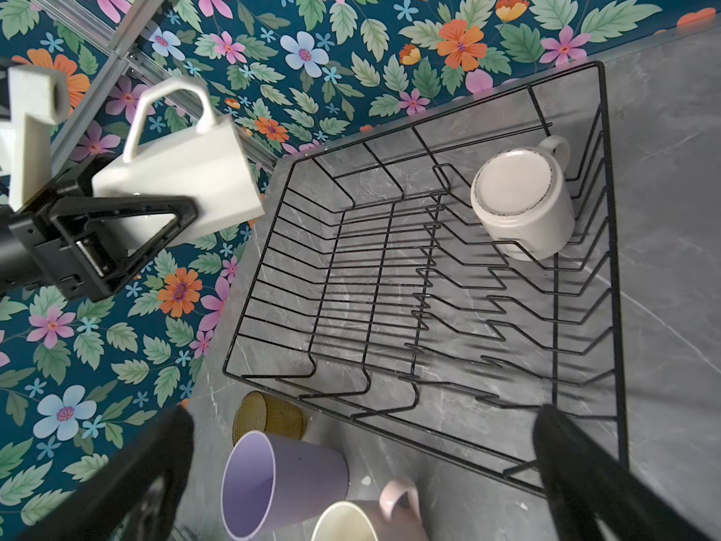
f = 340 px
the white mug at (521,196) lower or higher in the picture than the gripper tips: higher
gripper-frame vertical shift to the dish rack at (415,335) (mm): 224 down
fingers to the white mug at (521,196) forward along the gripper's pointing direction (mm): 228
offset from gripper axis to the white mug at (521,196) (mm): 150 right / 27 down
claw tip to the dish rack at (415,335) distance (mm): 365
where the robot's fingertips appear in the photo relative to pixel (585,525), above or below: above
